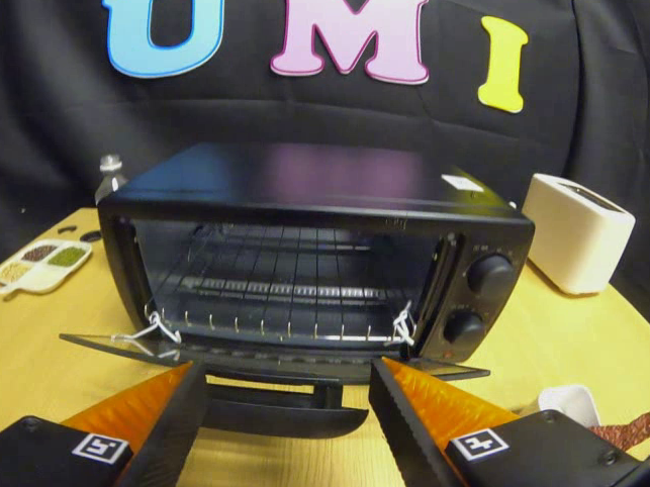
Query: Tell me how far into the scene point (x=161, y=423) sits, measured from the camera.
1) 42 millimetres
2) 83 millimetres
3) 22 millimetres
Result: 2
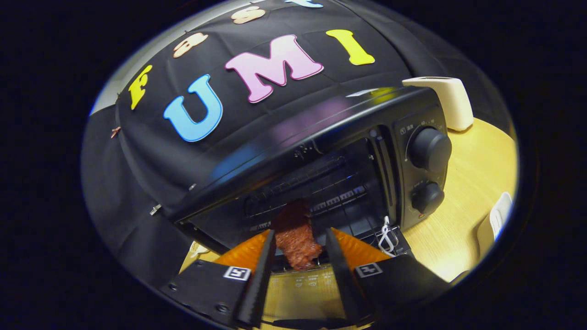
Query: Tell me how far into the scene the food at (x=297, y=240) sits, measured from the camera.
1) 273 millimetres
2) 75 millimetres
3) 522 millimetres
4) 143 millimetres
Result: 4
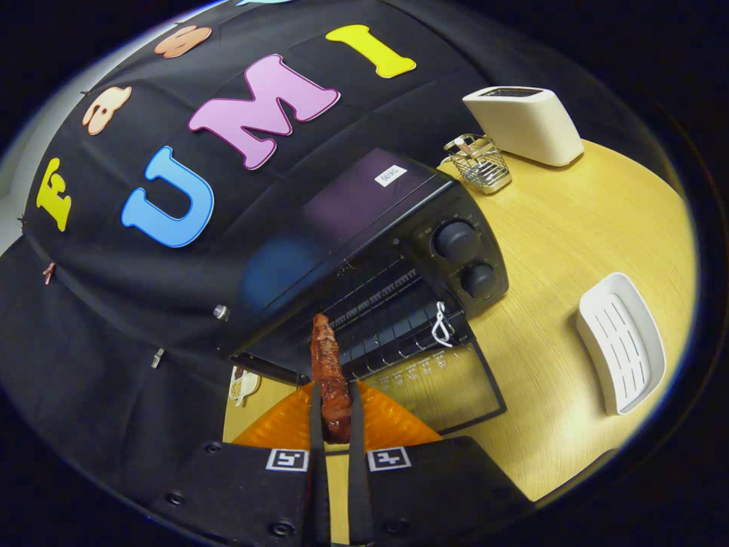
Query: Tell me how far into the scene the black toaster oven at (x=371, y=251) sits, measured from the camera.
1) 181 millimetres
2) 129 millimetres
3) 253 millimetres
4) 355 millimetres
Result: 1
